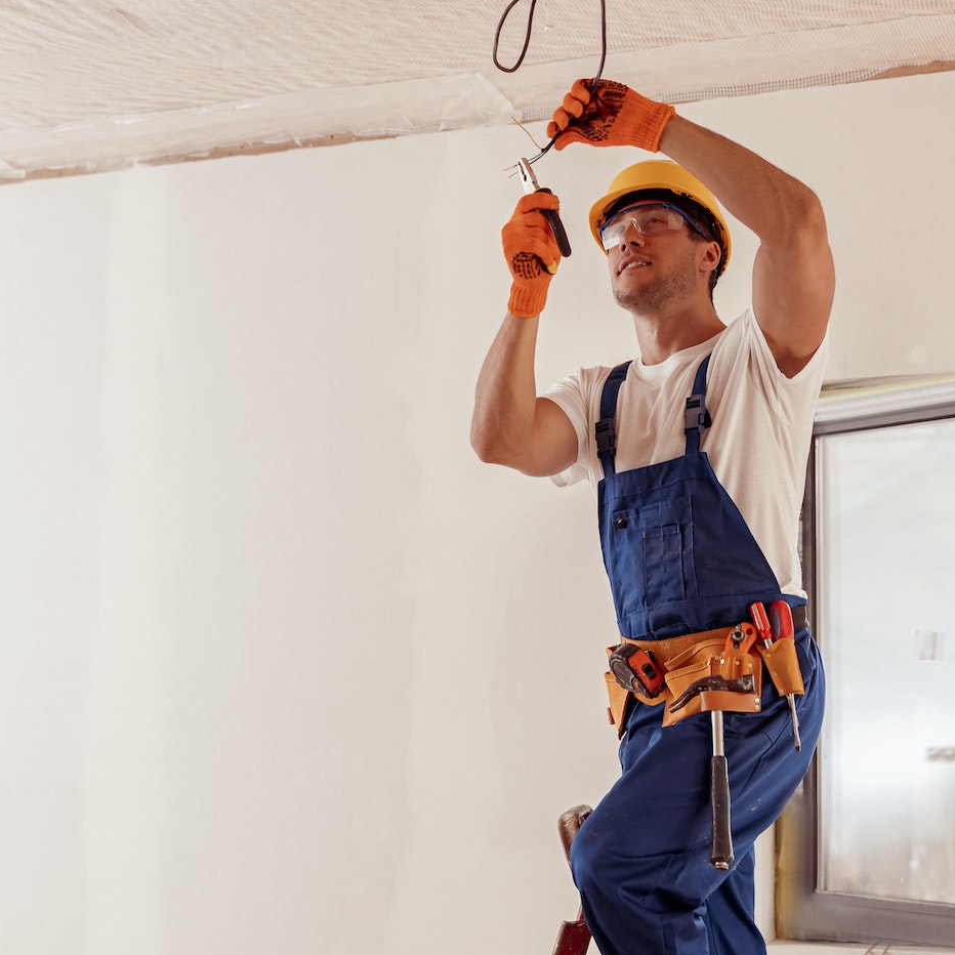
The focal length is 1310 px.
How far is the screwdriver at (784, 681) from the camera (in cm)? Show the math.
Edges: (774, 600), (800, 749)
Actual size across the line of sight ≈ 19.7 cm
Size in the image = √((800 - 774)² + (749 - 600)²) = 151 px
Depth = focal length · actual size / size in the image = 1310 · 19.7 / 151 = 170.9 cm
